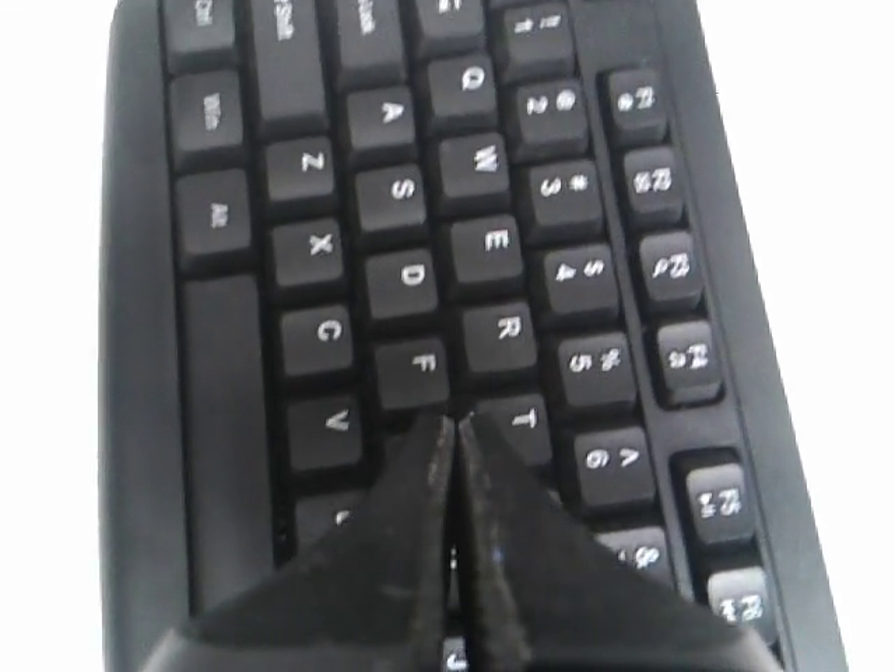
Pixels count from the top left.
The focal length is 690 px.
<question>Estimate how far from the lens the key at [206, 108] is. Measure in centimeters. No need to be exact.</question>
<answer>16 centimeters</answer>
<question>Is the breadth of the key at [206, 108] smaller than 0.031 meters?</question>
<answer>Yes</answer>
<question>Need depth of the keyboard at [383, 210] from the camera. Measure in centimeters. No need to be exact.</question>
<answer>15 centimeters</answer>
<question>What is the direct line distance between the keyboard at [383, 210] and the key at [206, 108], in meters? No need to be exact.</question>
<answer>0.05 meters</answer>
